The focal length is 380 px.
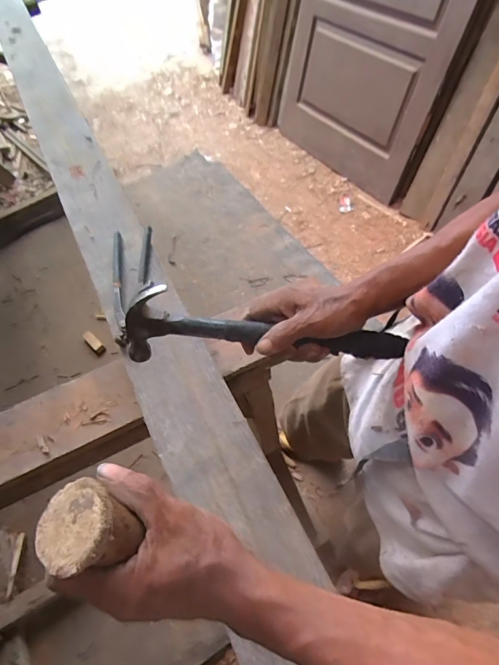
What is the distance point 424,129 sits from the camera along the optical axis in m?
1.425

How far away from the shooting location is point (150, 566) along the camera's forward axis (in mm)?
247

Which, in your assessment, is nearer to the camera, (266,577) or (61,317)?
(266,577)

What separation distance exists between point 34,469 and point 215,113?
7.148 ft

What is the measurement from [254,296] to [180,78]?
66.96 inches

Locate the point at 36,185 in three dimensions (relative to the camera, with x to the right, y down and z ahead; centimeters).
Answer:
(-114.3, -79.2, 205.1)

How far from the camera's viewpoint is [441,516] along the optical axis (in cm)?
34.6

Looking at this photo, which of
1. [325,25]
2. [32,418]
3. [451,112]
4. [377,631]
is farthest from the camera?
[325,25]

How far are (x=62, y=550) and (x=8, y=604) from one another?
106.5cm

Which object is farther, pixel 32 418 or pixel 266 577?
pixel 32 418

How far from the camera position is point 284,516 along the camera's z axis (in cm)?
41.8

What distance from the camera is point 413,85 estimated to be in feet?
4.419

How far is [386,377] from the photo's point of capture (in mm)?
480

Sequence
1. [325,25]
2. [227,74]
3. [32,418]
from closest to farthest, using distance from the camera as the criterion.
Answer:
1. [32,418]
2. [325,25]
3. [227,74]

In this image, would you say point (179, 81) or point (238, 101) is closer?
point (238, 101)

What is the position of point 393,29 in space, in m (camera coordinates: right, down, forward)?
(0.501, -1.053, 1.327)

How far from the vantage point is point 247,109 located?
6.801 feet

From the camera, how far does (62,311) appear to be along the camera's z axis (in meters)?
1.583

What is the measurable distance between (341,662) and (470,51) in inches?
64.91

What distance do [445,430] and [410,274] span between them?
0.169 metres

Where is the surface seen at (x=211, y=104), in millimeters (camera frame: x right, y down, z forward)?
(-214, -1298, 2169)

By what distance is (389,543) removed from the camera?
0.486 meters

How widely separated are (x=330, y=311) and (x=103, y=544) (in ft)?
0.922
